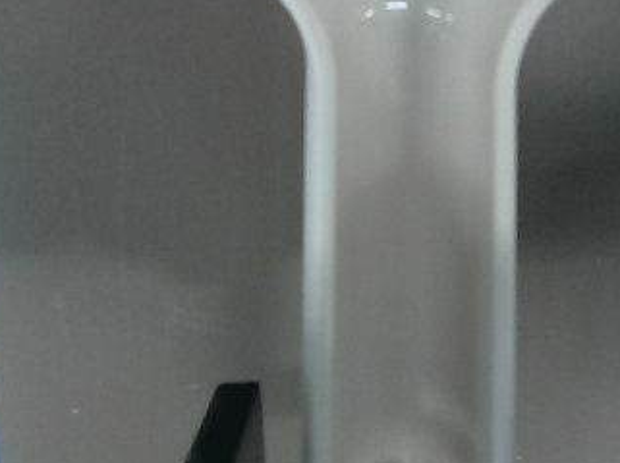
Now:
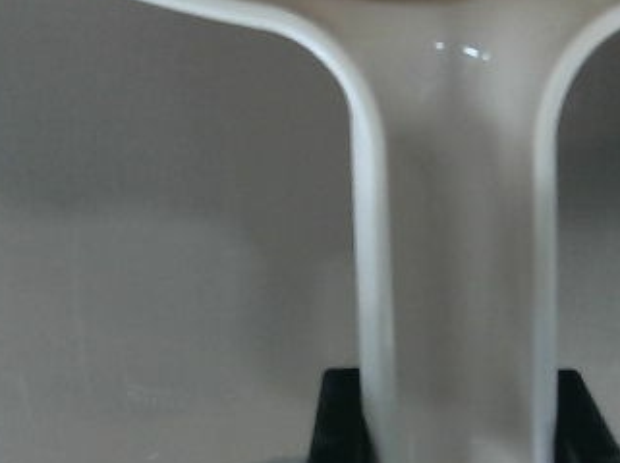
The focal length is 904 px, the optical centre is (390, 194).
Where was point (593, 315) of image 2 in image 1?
out of view
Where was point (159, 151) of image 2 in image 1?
[211, 52]
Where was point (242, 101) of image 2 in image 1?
hidden
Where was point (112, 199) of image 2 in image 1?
[162, 103]
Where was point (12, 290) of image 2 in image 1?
[54, 198]
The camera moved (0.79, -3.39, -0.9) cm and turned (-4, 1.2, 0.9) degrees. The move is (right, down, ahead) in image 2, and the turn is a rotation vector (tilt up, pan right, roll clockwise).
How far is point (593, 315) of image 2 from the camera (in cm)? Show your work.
Same point in image 1: out of view, so can't triangulate
Estimated depth ≈ 22.5 cm
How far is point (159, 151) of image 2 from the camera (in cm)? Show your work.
Same point in image 1: (211, 52)
Lens distortion: small
With the camera's turn undone = (211, 52) rotated by (4, -1.2, -0.9) degrees = (186, -11)
Parallax in y = -11 - 151 = -162 px
Pixels from centre = -11 - 194 = -205 px
Depth = (focal length · move down - pixels from centre · move ahead) / parallax = (904 · (-3.39) - (-205) · (-0.9)) / (-162) = (-3064.56 - 184.5) / (-162) = -3249.06 / (-162) = 20.1 cm
